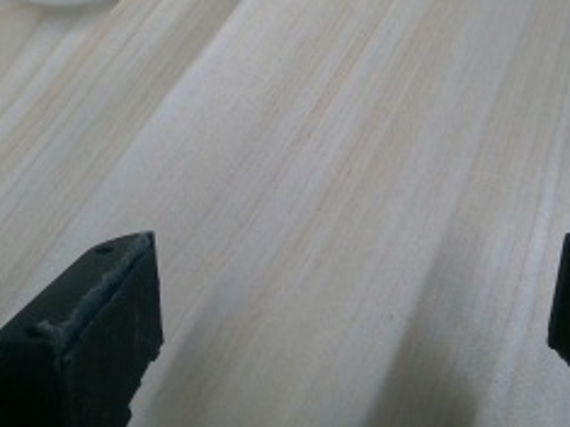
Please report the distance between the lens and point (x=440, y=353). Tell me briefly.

Somewhere near 0.120 m.

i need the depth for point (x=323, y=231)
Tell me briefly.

Depth: 0.131 m.

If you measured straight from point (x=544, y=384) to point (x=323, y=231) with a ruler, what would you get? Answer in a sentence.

I get 0.063 m.

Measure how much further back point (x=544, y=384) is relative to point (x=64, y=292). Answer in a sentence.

My estimate is 0.046 m.

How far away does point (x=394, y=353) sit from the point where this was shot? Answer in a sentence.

It's roughly 0.119 m from the lens.

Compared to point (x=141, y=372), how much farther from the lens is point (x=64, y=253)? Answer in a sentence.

That's about 0.039 m.

